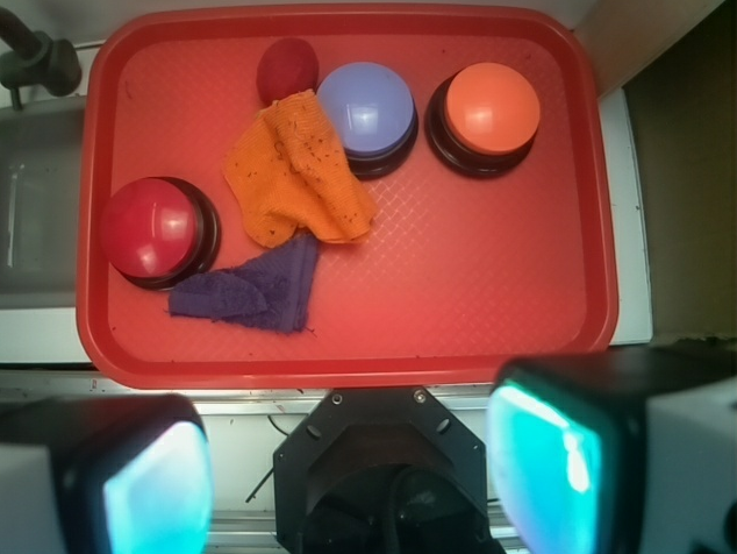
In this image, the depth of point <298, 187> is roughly 27.2 centimeters.
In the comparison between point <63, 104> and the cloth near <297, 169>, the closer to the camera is the cloth near <297, 169>.
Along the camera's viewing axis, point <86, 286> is 26.8 centimeters out.
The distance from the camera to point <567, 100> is 31.8 centimeters.
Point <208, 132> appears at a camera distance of 30.6 centimeters.
